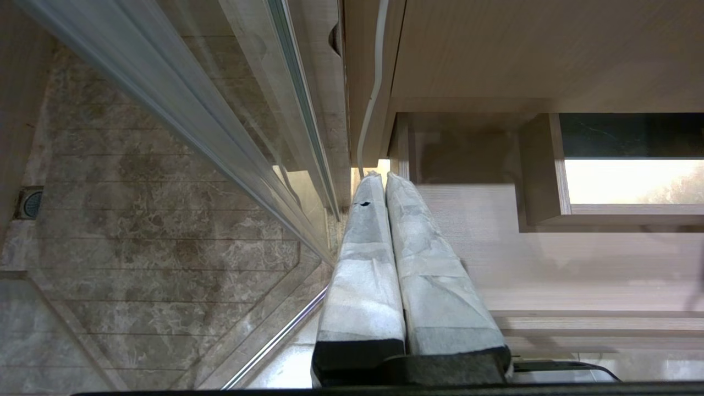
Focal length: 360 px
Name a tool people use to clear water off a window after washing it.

a squeegee

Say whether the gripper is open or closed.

closed, or nearly so

For this image, determine the depth of the spot at pixel (495, 258). I need it in cm.

about 63.4 cm

In this photo, does the surface at (42, 328) lie less than 41 cm from the point the shot was taken from?

no

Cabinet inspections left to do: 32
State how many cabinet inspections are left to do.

32 inspections

Measure the straight-line distance from the surface at (134, 223) to the surface at (179, 379). I need it in cm.

about 36.0 cm

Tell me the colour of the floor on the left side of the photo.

The floor on the left is mottled brown.

Give me the difference in range between the surface at (32, 80) and the surface at (59, 375), the first being farther. I need it in cm.

about 12.3 cm

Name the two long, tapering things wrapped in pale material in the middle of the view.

gripper fingers

